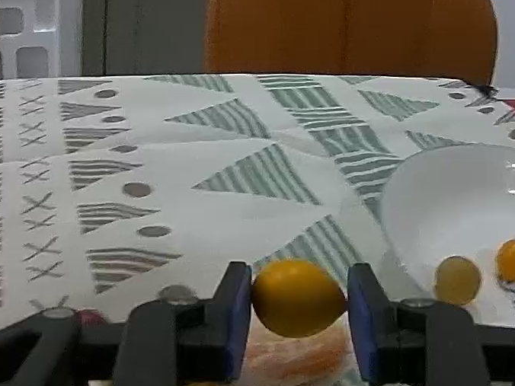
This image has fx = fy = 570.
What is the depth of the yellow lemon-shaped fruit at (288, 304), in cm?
14.1
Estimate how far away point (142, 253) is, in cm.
28.4
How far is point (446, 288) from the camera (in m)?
0.28
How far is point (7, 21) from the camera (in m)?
1.46
